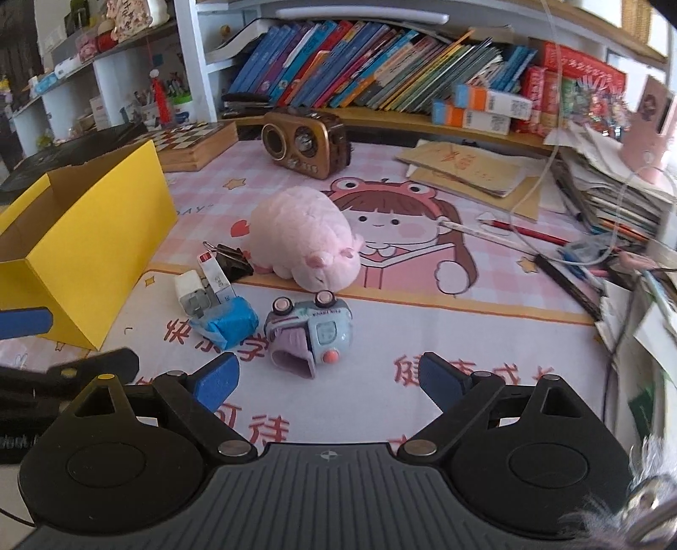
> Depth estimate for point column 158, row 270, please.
0.314m
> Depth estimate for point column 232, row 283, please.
0.292m
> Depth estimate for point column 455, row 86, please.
0.435m
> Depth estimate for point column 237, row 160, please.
0.506m
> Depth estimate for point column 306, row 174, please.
0.434m
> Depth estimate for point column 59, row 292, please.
0.190m
